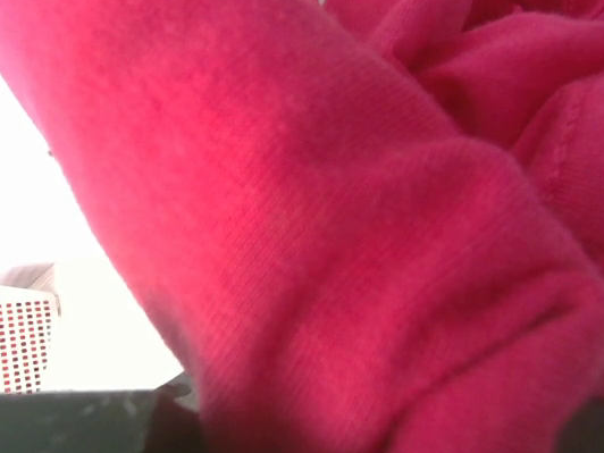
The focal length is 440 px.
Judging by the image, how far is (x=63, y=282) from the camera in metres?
0.736

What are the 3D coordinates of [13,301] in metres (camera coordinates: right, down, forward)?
(-0.443, 0.115, 0.681)

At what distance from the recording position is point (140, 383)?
21.43 inches

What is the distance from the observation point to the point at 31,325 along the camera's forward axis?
2.256 ft

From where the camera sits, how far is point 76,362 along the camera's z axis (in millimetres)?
710

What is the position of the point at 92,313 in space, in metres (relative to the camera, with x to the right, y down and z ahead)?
(-0.306, 0.128, 0.650)

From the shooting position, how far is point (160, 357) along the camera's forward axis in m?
0.502

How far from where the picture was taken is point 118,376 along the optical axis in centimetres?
59.1

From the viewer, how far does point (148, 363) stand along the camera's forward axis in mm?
525

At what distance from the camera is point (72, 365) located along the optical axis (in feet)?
2.344

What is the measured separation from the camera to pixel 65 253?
0.713m
